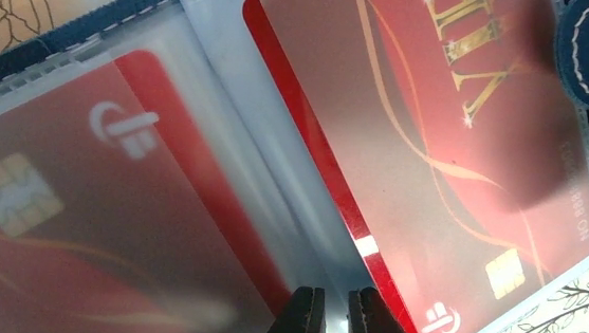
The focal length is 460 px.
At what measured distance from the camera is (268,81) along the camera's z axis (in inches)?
2.86

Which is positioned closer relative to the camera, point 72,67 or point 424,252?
point 72,67

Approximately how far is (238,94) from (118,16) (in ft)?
0.075

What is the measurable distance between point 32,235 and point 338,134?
49 mm

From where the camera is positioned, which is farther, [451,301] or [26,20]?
[451,301]

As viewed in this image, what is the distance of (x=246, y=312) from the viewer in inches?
3.42

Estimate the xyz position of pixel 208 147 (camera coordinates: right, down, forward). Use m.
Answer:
(-0.014, -0.003, 0.076)

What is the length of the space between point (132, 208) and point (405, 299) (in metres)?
0.055

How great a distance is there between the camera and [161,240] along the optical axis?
7.8 centimetres

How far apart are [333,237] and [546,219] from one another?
0.050 meters

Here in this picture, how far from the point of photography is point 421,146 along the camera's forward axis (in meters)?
0.083

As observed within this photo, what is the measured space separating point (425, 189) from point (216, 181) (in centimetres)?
3.9

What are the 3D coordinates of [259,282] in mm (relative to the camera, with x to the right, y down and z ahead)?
(-6, 21, 86)

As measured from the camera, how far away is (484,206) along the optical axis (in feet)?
0.299

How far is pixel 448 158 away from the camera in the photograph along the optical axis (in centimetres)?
8.5

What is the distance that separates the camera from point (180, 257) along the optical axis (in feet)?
0.262

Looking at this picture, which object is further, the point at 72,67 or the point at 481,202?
the point at 481,202

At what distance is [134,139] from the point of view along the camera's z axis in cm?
7.2

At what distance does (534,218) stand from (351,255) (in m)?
0.043

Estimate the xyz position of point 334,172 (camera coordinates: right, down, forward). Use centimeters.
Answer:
(0.7, 0.1, 7.9)

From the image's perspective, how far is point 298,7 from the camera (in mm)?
69
